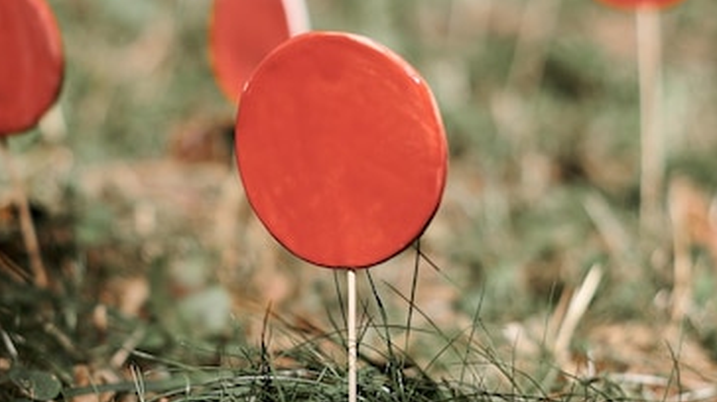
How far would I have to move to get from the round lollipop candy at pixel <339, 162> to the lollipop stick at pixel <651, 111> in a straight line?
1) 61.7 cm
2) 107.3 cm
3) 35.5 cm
3)
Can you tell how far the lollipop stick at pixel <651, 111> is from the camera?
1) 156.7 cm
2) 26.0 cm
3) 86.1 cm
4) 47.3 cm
3)
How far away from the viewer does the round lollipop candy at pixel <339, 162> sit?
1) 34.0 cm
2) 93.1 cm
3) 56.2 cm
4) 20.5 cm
3)
